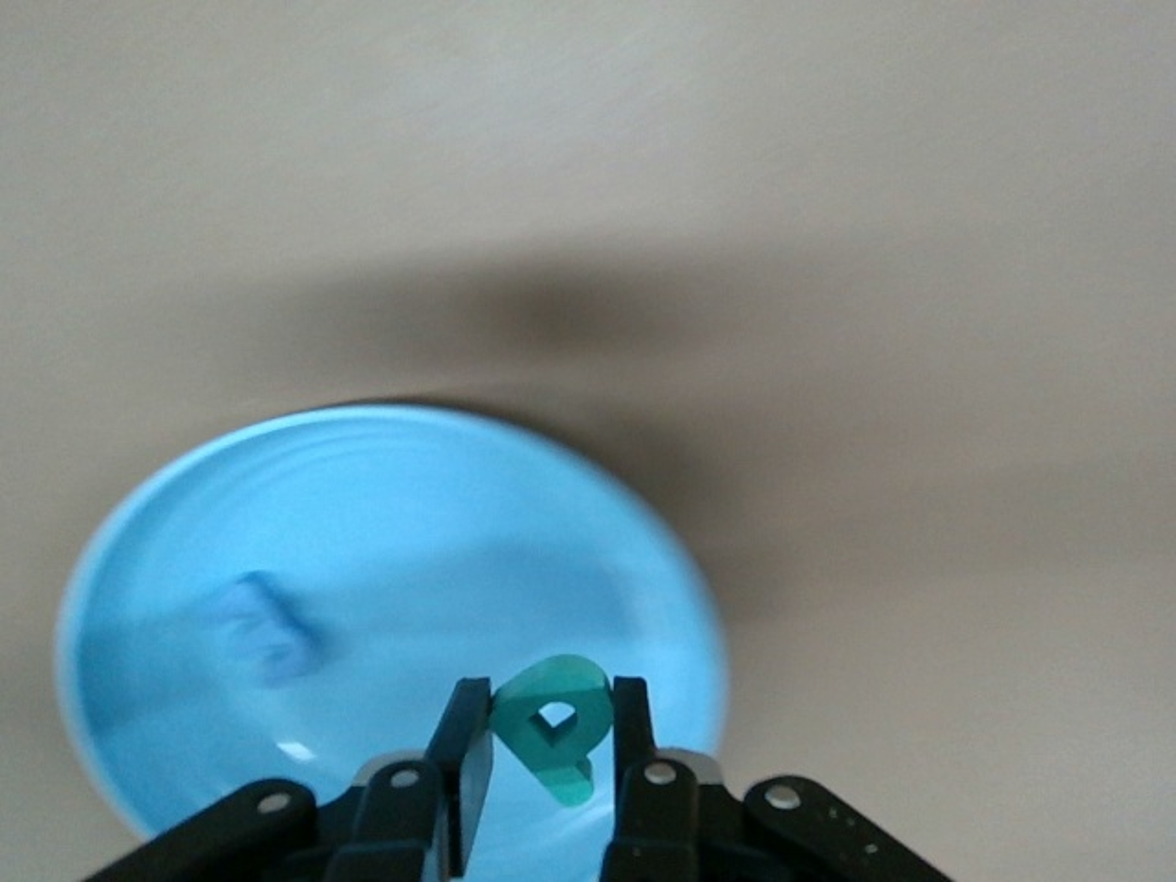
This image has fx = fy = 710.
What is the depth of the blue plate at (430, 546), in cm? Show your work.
Physical size ~ 18.2 cm
Opposite edges: (58, 649), (684, 554)
Size in pixels = sqrt((684 - 58)**2 + (649 - 554)**2) = 633 px
Distance = focal length * physical size / size in pixels = 710 * 18.2 / 633 = 20.4 cm
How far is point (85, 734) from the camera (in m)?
0.212
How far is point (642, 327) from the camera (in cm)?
21.0
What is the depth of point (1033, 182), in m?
0.202
